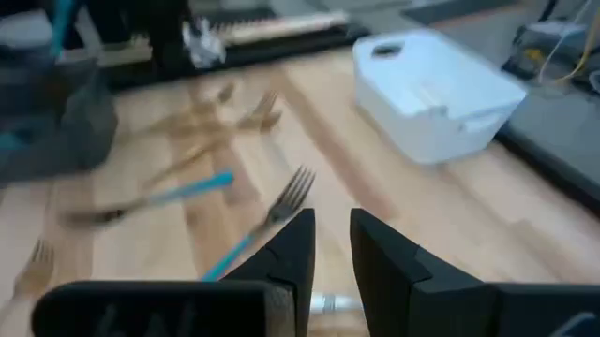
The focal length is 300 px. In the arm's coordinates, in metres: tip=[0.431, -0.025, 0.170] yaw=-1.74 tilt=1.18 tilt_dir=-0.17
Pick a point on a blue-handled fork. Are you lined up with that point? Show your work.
Blue-handled fork: at (280, 211)
Spot straight below the gripper: below the image
Offset right in the image: about -0.038 m
Offset up in the image: about 0.140 m
Image right, in the arm's axes = (cos(yaw), sin(yaw)) = (cos(-1.74), sin(-1.74)) = (-0.168, -0.986)
Image up, in the arm's axes = (-sin(yaw), cos(yaw)) = (0.986, -0.168)
Move = offset right * image right + offset up * image up = -0.038 * (-0.168, -0.986) + 0.140 * (0.986, -0.168) = (0.144, 0.014) m
Goal = tip + move = (0.431, -0.025) + (0.144, 0.014) = (0.575, -0.011) m
Distance to move = sqrt(0.144^2 + 0.014^2) = 0.145 m
Lined up (within 0.02 m)? 0.145 >= 0.02, so no
